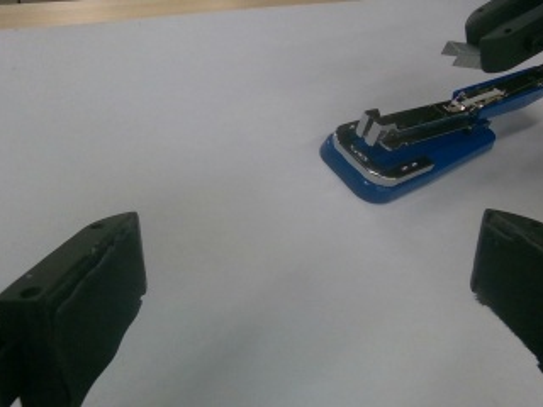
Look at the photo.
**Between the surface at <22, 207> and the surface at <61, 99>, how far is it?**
About 92mm.

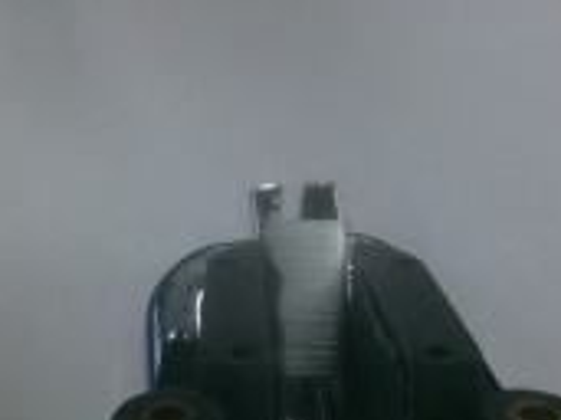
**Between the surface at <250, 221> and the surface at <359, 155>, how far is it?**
About 33mm.

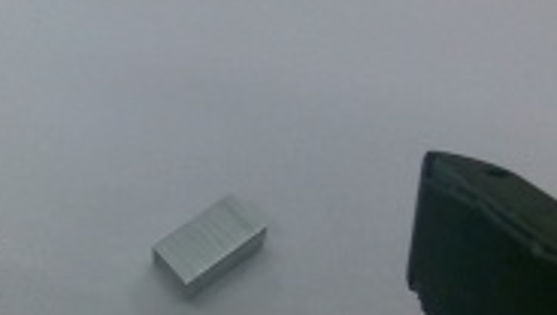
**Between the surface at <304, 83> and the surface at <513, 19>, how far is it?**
About 73mm.

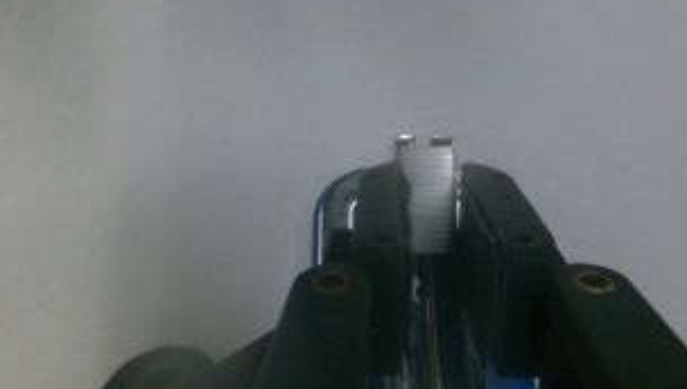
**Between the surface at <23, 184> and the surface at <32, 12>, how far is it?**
About 71mm.

